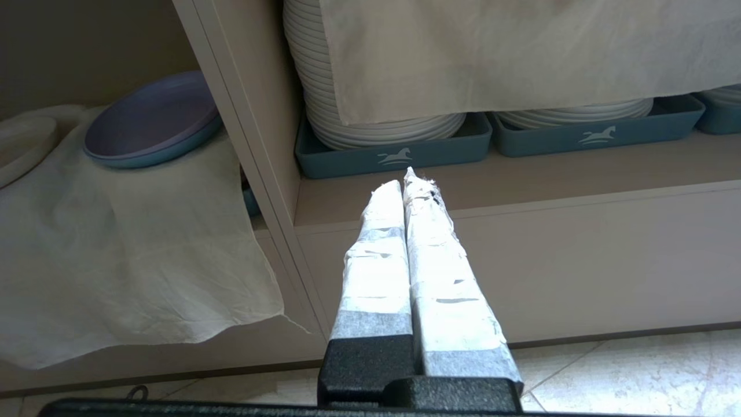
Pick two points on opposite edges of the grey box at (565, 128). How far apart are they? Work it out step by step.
Real size: about 26.6 cm
Edges: (493, 135), (700, 116)
Size in the image = sqrt((700 - 493)^2 + (135 - 116)^2) = 208 px
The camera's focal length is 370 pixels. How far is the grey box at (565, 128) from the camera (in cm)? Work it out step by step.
Depth = focal length * real size / size in the image = 370 * 26.6 / 208 = 47.3 cm
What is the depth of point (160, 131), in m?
0.490
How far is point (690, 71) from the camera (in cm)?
43.1
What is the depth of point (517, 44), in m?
0.388
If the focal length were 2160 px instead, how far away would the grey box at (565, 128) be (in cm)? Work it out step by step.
Depth = focal length * real size / size in the image = 2160 * 26.6 / 208 = 276.2 cm
